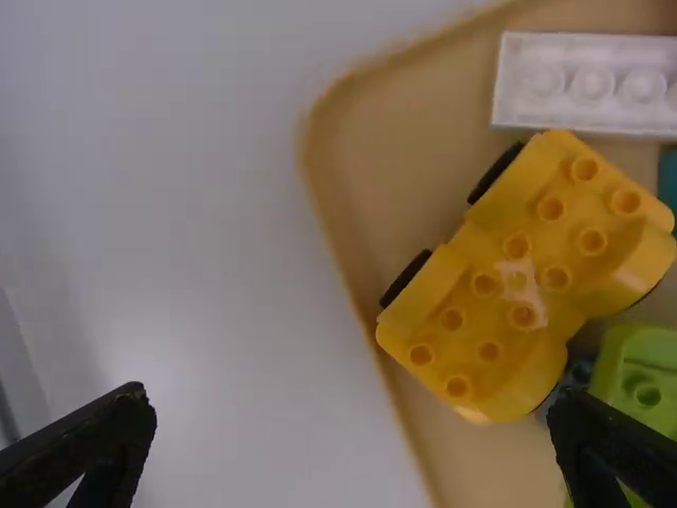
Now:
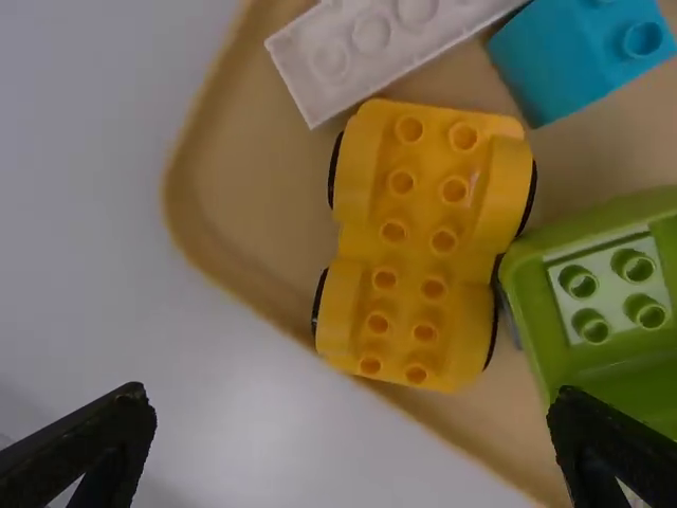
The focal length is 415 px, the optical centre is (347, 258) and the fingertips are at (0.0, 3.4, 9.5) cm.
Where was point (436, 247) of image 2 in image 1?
[548, 279]
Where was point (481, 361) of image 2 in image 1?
[528, 407]
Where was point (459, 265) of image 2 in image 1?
[559, 307]
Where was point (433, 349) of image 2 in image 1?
[488, 372]
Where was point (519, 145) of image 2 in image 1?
[666, 236]
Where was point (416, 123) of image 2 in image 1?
[592, 168]
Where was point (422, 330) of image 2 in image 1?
[489, 348]
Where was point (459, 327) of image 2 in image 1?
[528, 363]
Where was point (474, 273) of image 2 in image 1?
[565, 322]
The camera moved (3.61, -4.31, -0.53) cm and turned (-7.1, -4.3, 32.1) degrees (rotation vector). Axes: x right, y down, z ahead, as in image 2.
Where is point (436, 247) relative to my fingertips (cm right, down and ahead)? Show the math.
Match in image 1: (548, 279)
Lens distortion: small
Without the rotation = (548, 279) rotated by (7.1, 4.3, -32.1) degrees = (555, 104)
Disparity in y = 104 - 247 = -143 px
Pixels from centre = 104 - 258 = -154 px
Depth = (focal length * move down - pixels from centre * move ahead) / disparity = (415 * (-4.31) - (-154) * (-0.53)) / (-143) = (-1788.65 - 81.62) / (-143) = -1870.27 / (-143) = 13.1 cm
Right of the camera = (x - centre x) * depth / focal length = (436 - 347) * 13.1 / 415 = 2.8 cm
Down from the camera = (y - centre y) * depth / focal length = (247 - 258) * 13.1 / 415 = -0.3 cm
Offset = (right, down, depth) - fingertips = (2.8, -0.3, 13.1) - (0.0, 3.4, 9.5) = (2.8, -3.7, 3.6) cm
Between the fingers? no
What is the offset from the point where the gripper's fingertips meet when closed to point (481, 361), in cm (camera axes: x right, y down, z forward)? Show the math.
Match in image 1: (528, 407)
Lens distortion: small
Without the rotation = (528, 407) rotated by (7.1, 4.3, -32.1) degrees = (600, 230)
Disparity in y = 230 - 361 = -131 px
Pixels from centre = 230 - 258 = -28 px
Depth = (focal length * move down - pixels from centre * move ahead) / disparity = (415 * (-4.31) - (-28) * (-0.53)) / (-131) = (-1788.65 - 14.84) / (-131) = -1803.49 / (-131) = 13.8 cm
Right of the camera = (x - centre x) * depth / focal length = (481 - 347) * 13.8 / 415 = 4.5 cm
Down from the camera = (y - centre y) * depth / focal length = (361 - 258) * 13.8 / 415 = 3.4 cm
Offset = (right, down, depth) - fingertips = (4.5, 3.4, 13.8) - (0.0, 3.4, 9.5) = (4.5, 0.0, 4.3) cm
Between the fingers? no
